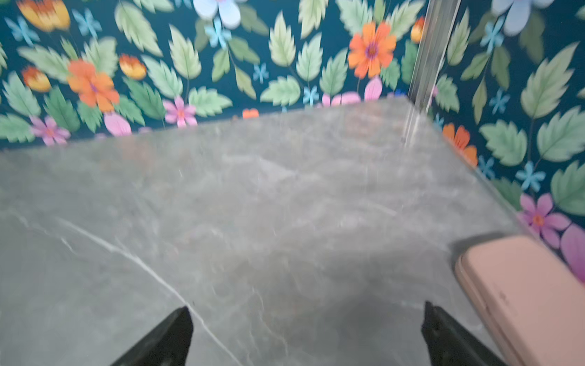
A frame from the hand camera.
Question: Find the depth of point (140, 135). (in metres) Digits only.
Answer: 0.447

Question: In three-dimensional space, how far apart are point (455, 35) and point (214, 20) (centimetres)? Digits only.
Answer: 39.2

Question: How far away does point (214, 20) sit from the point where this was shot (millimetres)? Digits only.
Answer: 384

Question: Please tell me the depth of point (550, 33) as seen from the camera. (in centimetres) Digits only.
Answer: 23.7

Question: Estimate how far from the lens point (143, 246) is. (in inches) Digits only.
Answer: 11.0

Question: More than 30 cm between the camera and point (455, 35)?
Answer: yes

